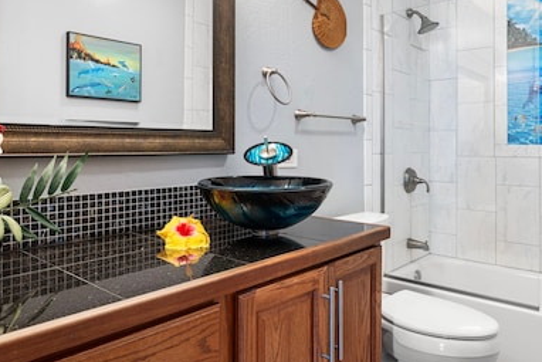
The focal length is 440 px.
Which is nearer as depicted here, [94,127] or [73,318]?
[73,318]

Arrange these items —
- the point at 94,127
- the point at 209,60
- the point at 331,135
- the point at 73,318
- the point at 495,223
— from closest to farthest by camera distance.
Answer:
the point at 73,318, the point at 94,127, the point at 209,60, the point at 331,135, the point at 495,223

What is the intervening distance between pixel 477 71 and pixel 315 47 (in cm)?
132

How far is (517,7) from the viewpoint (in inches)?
102

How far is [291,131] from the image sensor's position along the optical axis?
200 cm

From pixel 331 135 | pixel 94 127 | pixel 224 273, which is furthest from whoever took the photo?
pixel 331 135

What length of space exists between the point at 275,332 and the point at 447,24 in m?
2.55

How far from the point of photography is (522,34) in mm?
2568

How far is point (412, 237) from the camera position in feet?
9.20

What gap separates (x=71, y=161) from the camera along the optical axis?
1306 mm

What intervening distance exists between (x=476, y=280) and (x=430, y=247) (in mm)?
359

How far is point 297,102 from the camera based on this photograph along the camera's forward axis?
79.5 inches

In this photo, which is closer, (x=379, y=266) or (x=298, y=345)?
(x=298, y=345)

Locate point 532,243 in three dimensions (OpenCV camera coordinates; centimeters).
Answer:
(162, 39, 260)

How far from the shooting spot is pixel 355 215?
2257mm

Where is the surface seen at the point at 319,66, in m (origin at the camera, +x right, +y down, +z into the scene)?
(0.25, -0.57, 2.13)

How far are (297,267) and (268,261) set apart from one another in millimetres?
95

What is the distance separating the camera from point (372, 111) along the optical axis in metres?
2.48

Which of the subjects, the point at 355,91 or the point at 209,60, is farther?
the point at 355,91

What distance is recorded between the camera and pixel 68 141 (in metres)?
1.28

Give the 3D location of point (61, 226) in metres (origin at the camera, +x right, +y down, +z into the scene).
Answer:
(-0.58, 0.12, 1.27)

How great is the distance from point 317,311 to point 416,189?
6.30 ft

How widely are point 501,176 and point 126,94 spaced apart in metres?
2.35
